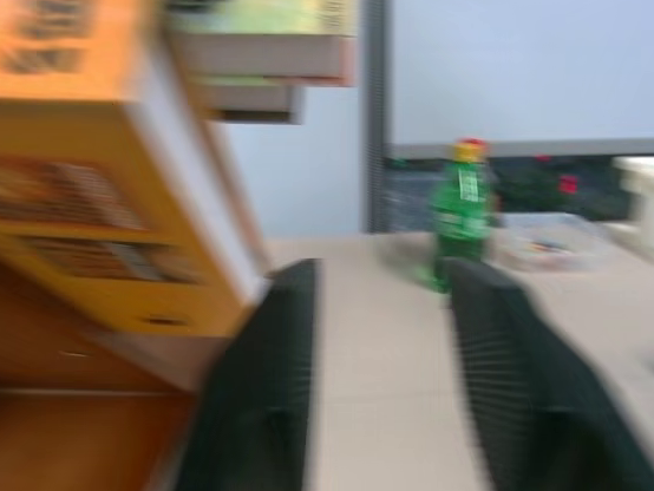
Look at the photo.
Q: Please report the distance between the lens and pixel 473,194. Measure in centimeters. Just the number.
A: 44.3
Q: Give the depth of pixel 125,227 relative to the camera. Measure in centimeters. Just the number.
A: 13.0
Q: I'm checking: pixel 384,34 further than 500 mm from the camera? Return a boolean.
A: True
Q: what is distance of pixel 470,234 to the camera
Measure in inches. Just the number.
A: 17.6
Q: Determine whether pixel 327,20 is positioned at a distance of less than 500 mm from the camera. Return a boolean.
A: True
